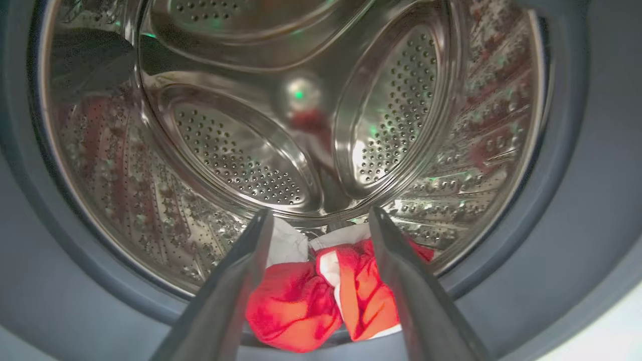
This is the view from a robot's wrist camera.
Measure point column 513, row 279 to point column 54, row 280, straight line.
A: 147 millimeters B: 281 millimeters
B

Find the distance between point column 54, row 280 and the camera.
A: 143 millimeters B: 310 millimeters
A

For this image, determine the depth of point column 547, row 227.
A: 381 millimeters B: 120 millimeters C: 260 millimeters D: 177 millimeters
B

